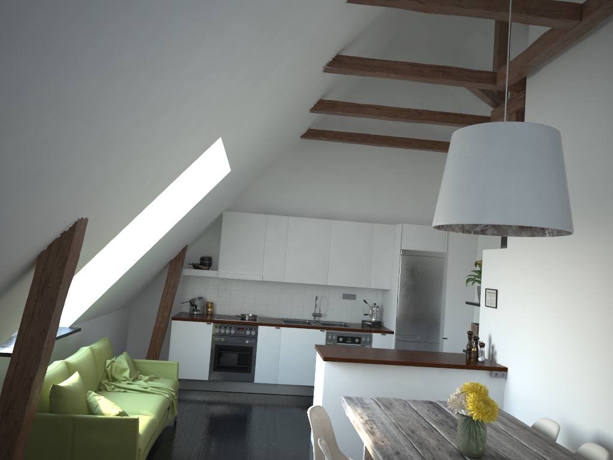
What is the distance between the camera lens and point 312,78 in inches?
190

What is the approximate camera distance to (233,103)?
11.2ft

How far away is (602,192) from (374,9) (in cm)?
238

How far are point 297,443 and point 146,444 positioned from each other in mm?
1760

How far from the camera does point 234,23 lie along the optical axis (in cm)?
239

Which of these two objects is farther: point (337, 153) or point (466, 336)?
point (337, 153)

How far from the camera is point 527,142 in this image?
2.53 meters

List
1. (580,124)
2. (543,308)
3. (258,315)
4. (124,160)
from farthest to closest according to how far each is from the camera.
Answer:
(258,315) → (543,308) → (580,124) → (124,160)

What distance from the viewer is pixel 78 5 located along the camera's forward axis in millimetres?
1442

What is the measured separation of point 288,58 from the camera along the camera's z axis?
142 inches

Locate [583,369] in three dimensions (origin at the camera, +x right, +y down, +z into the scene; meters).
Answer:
(1.93, 0.97, 3.70)

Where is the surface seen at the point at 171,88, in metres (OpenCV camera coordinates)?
(-0.62, -0.64, 2.42)

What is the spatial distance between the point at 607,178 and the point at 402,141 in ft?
13.5

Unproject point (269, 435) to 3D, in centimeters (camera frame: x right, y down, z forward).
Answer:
(-37, 203, 527)

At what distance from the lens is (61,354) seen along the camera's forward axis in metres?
4.93

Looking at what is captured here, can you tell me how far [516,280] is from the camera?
15.6ft

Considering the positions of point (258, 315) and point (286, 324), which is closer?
point (286, 324)

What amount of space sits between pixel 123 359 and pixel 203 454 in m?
1.26

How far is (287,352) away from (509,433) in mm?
4027

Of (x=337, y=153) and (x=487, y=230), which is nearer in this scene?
(x=487, y=230)

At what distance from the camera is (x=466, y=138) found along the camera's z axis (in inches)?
105

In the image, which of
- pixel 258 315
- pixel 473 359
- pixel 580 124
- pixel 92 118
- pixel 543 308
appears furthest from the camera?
pixel 258 315

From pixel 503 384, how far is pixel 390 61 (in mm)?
3108
